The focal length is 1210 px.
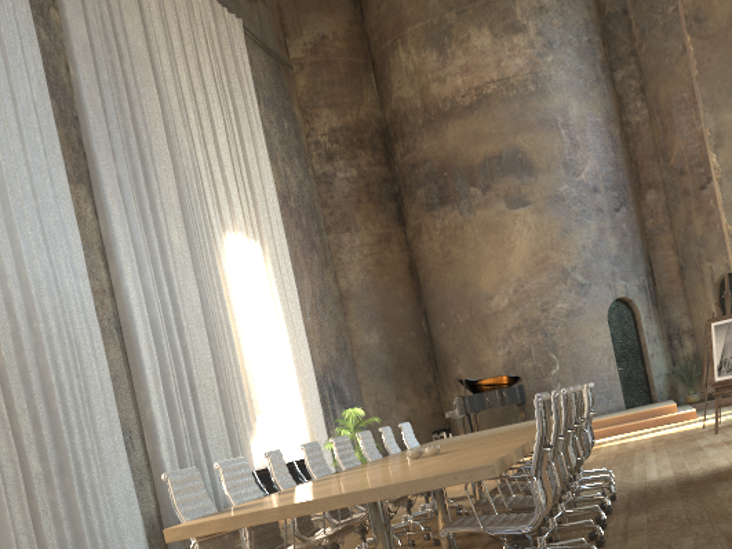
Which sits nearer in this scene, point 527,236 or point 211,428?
point 211,428

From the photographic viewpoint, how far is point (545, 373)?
80.9ft

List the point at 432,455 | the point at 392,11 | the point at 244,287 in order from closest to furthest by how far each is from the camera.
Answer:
1. the point at 432,455
2. the point at 244,287
3. the point at 392,11

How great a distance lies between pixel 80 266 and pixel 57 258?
56 cm

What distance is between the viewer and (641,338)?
25352 millimetres

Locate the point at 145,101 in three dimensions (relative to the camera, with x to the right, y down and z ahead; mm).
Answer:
(-2954, -2276, 16810)

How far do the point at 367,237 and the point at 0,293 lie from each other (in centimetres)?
1526

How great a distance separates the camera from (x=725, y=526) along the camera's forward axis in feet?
23.6

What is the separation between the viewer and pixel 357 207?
2651 cm

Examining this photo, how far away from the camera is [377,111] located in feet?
90.6

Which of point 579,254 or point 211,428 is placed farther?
point 579,254

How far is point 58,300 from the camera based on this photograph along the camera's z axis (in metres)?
12.7

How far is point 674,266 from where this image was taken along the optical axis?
26.2 metres

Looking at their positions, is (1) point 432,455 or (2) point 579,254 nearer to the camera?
(1) point 432,455

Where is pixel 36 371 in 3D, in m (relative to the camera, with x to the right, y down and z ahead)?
(-3.23, 0.95, 11.88)

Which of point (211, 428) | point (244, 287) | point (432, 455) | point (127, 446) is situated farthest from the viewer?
point (244, 287)

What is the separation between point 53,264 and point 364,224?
14.2 metres

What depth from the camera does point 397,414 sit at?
85.0 ft

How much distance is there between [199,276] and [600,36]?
12955 millimetres

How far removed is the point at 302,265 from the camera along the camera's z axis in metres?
23.5

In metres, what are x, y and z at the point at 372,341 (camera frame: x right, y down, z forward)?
(0.15, 1.43, 26.01)

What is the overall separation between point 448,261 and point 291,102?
181 inches

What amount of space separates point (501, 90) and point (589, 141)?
82.7 inches
